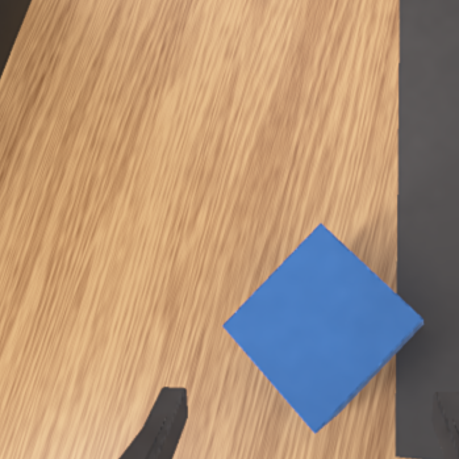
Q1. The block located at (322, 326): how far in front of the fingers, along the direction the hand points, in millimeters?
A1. Roughly 45 millimeters.

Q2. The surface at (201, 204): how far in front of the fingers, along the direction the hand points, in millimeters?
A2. Roughly 144 millimeters.

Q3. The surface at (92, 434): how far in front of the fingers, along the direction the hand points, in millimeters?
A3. Roughly 91 millimeters.

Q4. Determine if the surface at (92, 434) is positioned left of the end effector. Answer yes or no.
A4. yes

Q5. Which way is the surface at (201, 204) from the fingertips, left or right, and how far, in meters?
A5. It's 0.064 meters to the left.

